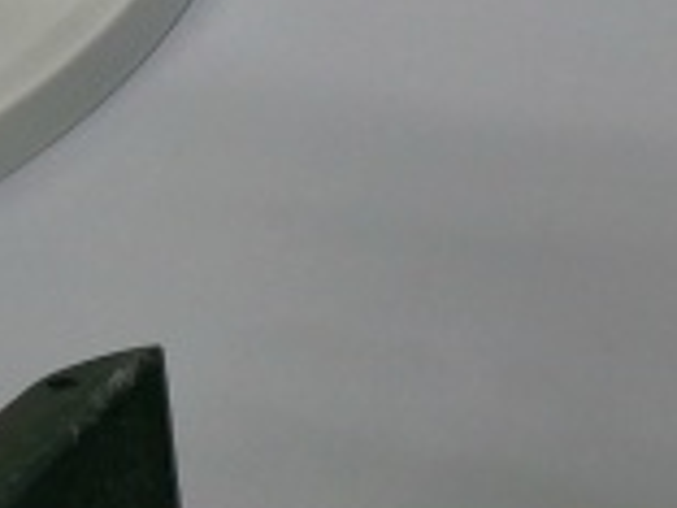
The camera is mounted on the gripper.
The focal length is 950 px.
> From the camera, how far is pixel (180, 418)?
around 141 millimetres
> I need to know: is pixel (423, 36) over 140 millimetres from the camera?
yes
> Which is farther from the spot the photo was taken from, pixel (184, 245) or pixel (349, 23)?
pixel (349, 23)
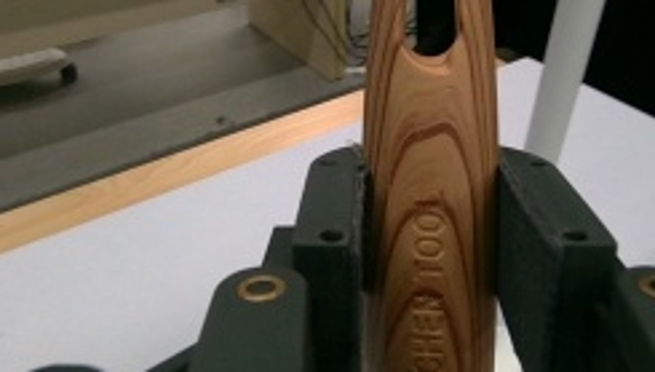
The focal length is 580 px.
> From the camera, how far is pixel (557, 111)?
around 281 millimetres
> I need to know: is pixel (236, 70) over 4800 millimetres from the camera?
no
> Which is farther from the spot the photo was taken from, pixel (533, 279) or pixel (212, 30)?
pixel (212, 30)
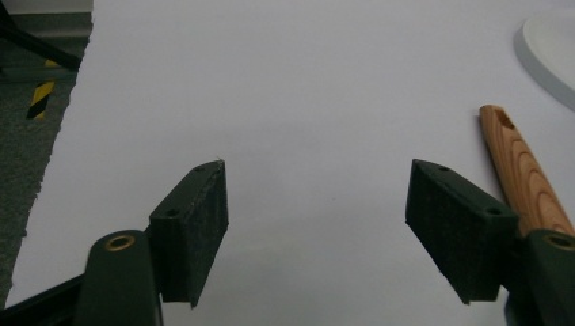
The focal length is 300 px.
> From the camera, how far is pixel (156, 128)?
around 180 millimetres
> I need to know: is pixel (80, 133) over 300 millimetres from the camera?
no
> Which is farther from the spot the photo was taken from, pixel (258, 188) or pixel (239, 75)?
pixel (239, 75)
